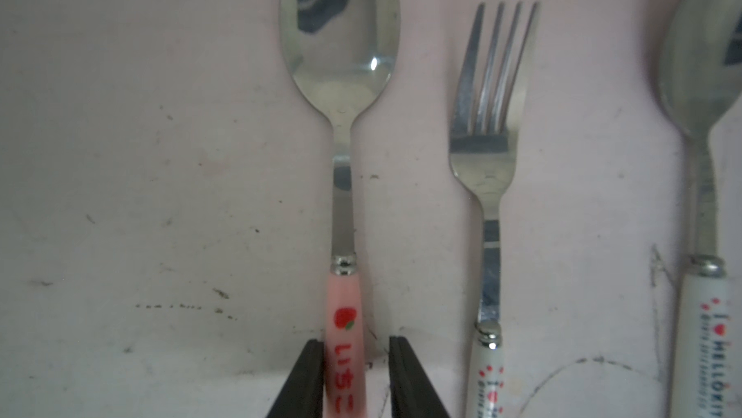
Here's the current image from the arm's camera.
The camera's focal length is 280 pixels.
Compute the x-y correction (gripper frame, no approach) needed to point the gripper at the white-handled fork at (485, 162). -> right 1.7 in and up 2.2 in
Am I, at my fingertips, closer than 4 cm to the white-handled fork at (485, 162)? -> no
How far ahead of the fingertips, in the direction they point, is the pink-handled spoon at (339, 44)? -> 1.4 in
